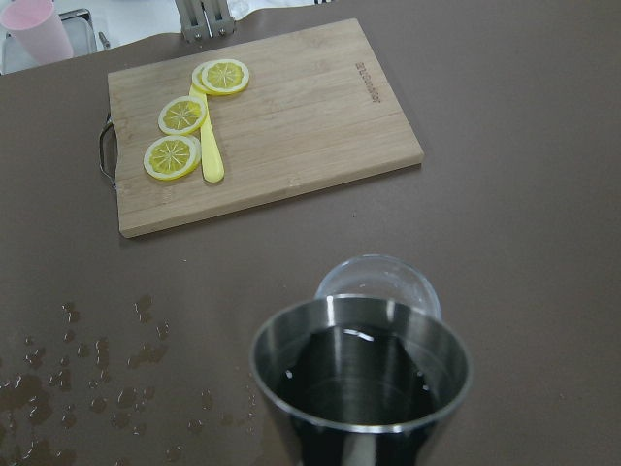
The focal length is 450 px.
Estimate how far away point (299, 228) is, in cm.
46.8
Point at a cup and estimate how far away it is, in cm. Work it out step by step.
Location: (33, 21)
Edges: (18, 40), (60, 20)
Size in pixels = sqrt((60 - 18)^2 + (40 - 20)^2) = 47 px
Actual size ≈ 6.4 cm
Distance = focal length * actual size / size in pixels = 450 * 6.4 / 47 = 61.3 cm
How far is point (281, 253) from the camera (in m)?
0.455
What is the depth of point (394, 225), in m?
0.463
